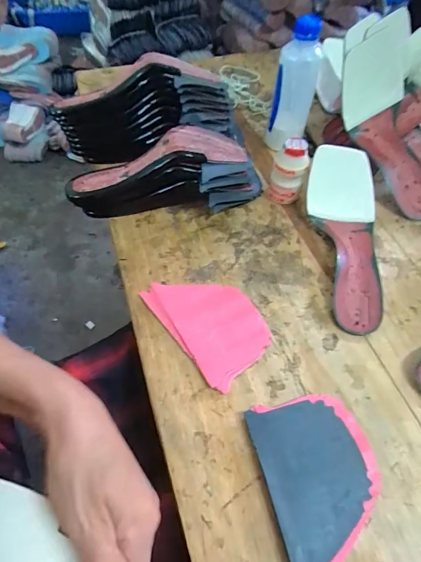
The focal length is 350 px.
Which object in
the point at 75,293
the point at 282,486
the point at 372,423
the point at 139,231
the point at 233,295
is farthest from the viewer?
the point at 75,293

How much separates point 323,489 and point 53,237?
1.283 m

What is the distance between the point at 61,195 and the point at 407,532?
1.472 metres

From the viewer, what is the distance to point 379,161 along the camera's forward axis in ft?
1.717

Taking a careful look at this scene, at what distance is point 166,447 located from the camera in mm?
321

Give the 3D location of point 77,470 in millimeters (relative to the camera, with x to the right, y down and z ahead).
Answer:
(-78, 111, 208)

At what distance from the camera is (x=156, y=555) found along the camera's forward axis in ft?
1.095

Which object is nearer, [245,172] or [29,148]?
[245,172]

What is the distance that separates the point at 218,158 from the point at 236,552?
0.411 meters

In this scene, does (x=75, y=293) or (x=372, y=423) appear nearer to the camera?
(x=372, y=423)

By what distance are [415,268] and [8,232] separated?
4.382ft

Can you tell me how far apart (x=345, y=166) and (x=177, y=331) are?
310mm

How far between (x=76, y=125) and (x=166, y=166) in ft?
0.505

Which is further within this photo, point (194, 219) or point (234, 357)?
point (194, 219)

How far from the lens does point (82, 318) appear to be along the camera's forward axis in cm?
111.9

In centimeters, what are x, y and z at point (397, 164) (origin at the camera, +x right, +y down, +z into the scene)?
(26.7, -16.5, 50.4)

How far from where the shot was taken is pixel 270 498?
30.1 centimetres

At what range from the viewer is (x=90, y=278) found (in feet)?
4.009

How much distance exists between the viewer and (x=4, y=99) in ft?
4.946

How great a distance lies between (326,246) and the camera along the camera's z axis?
0.471 m

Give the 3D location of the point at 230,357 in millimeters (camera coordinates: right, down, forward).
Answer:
(21, 79, 363)

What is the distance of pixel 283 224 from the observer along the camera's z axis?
0.490 m

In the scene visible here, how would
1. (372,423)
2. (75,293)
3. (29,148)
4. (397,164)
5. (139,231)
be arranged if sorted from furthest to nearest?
1. (29,148)
2. (75,293)
3. (397,164)
4. (139,231)
5. (372,423)
